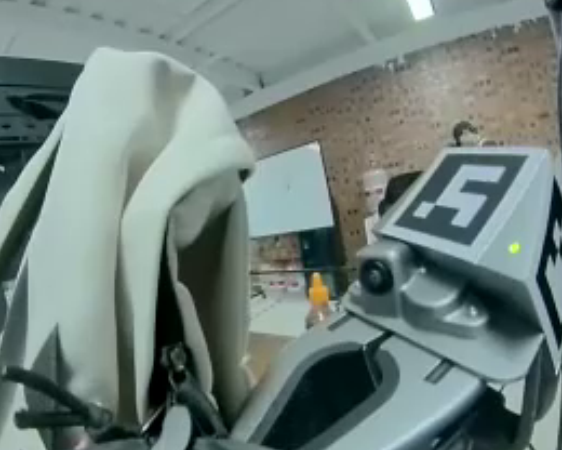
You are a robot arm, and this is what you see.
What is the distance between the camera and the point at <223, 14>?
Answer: Around 3.17 metres
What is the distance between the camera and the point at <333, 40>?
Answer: Around 4.36 metres
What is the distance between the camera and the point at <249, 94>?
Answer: Around 5.04 metres
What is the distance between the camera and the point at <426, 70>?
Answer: Around 4.09 metres
